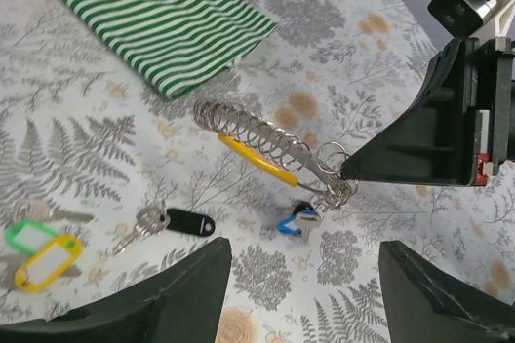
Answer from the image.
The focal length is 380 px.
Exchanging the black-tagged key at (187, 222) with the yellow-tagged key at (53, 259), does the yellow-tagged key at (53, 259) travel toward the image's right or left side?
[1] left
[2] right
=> 2
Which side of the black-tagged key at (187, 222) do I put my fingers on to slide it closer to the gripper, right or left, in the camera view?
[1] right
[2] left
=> 2
